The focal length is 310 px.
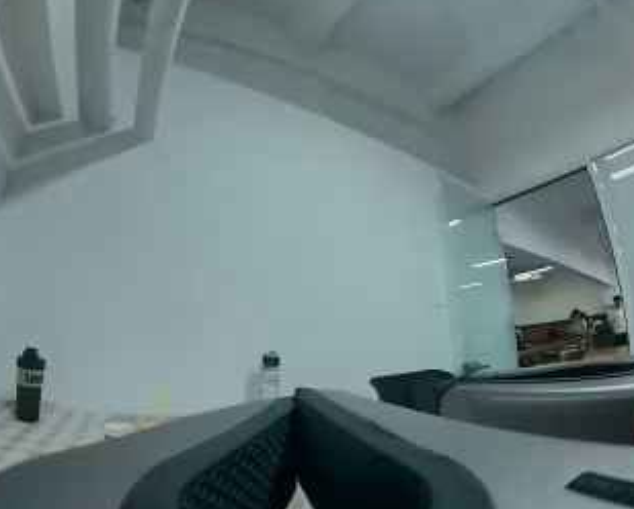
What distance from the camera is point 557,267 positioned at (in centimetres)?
411.1

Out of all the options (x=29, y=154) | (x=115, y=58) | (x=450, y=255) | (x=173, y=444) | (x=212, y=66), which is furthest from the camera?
(x=450, y=255)

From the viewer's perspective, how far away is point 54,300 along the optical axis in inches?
35.93

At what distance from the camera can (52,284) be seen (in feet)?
3.02

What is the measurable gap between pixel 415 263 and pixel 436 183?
775mm

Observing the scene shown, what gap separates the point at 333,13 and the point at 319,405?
249.7 cm

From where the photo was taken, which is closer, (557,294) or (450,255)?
(450,255)

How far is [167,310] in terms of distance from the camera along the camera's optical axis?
1.12 metres

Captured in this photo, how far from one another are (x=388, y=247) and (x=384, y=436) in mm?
1805

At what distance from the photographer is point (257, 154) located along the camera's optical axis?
151.9 cm

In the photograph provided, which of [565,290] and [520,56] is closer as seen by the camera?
[520,56]

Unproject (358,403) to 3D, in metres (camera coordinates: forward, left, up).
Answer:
(0.105, -0.015, -0.053)

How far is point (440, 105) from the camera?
292.1 cm

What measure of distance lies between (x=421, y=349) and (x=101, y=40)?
6.834 ft

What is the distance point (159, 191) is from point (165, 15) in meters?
0.71

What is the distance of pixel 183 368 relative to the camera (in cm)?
110.2

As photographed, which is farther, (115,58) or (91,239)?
(115,58)

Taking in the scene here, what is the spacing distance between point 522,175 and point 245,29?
8.627ft

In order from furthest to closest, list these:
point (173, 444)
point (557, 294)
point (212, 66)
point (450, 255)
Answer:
point (557, 294) > point (450, 255) > point (212, 66) > point (173, 444)

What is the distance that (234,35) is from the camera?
71.79 inches

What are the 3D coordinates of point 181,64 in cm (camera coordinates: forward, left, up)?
(151.0, 78.0, 109.7)

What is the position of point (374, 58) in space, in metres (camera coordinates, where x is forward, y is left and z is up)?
(2.461, -0.532, 1.756)

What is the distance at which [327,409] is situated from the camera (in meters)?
0.10
